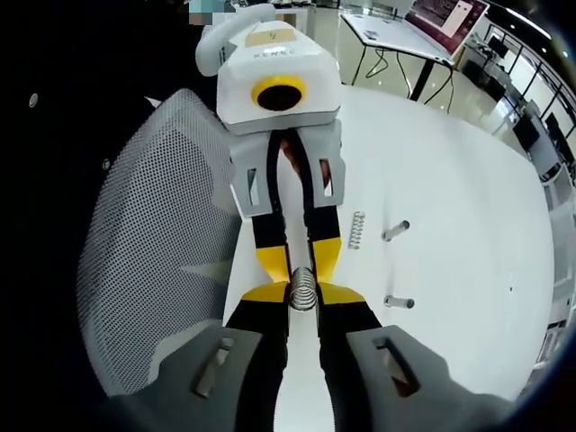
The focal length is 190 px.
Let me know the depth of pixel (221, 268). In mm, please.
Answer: 260 millimeters
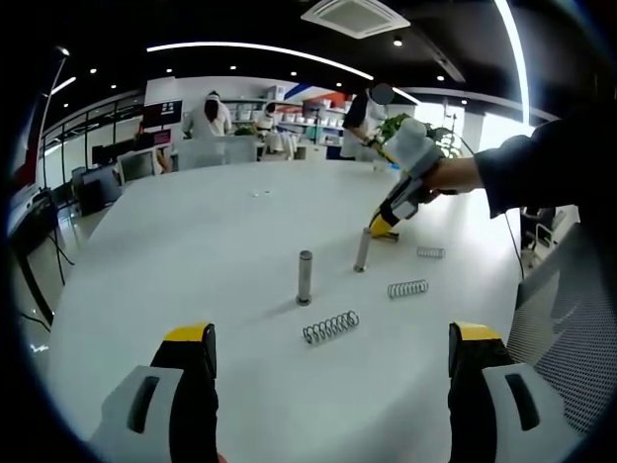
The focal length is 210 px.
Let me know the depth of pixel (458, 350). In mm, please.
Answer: 67 millimeters
